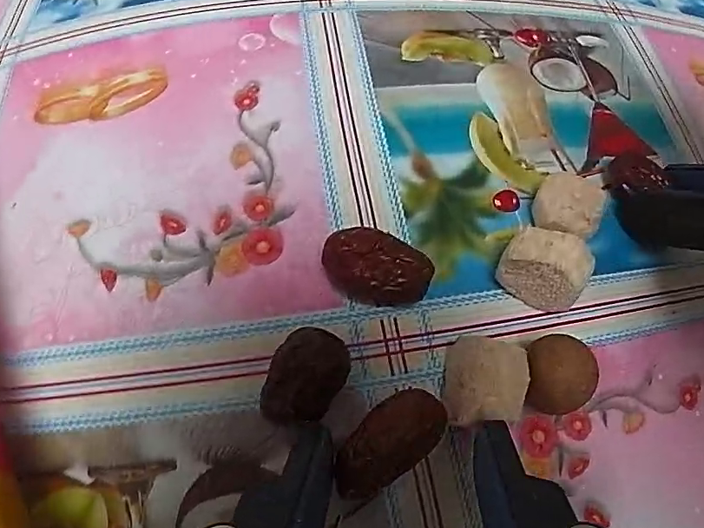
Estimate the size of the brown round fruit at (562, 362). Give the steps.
True size ≈ 2.1 cm
Endpoints: (561, 414), (564, 335)
Size in pixels = √((564 - 561)² + (414 - 335)²) = 79 px
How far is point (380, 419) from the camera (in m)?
0.124
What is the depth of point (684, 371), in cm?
15.7
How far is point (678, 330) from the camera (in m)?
0.162
